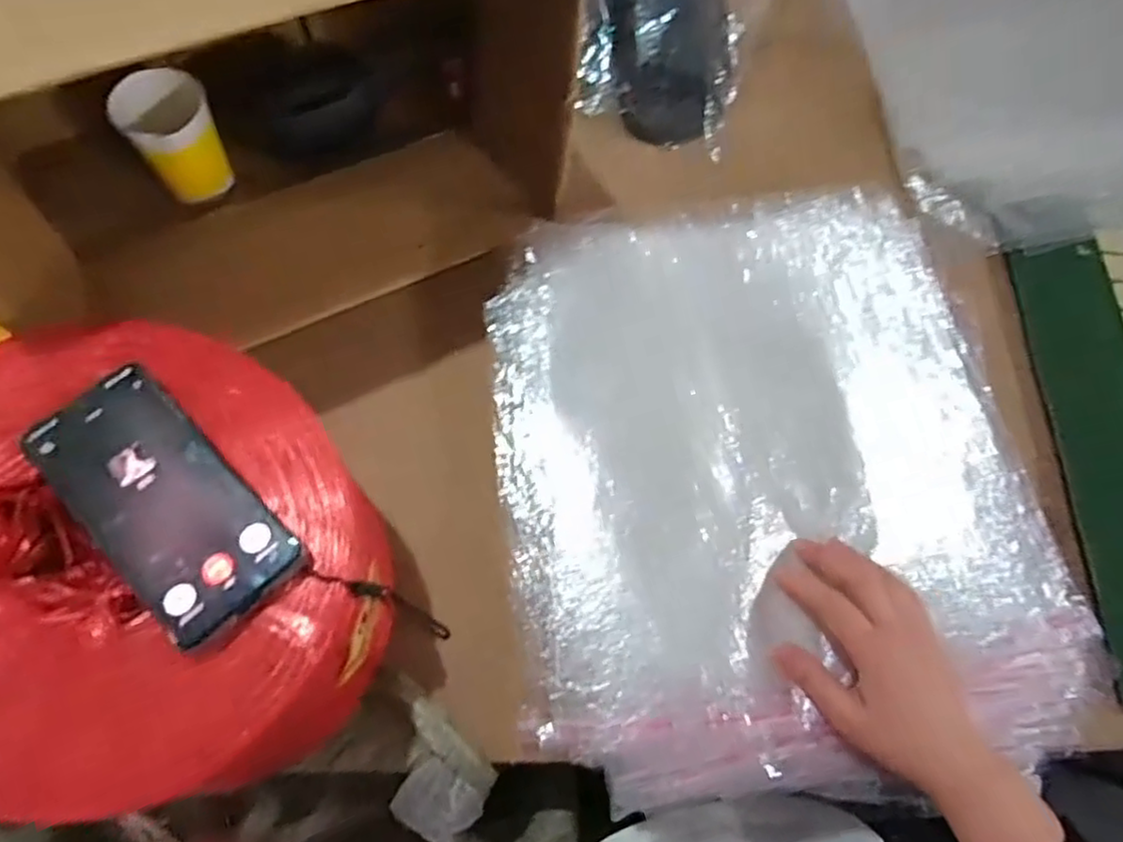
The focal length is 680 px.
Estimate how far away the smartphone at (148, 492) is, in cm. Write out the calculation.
Edges: (76, 396), (255, 609)
True span parallel to the image plane ≈ 15.0 cm
Span in pixels = sqrt((255 - 76)^2 + (609 - 396)^2) = 278 px
Depth = focal length * true span / span in pixels = 680 * 15.0 / 278 = 36.7 cm
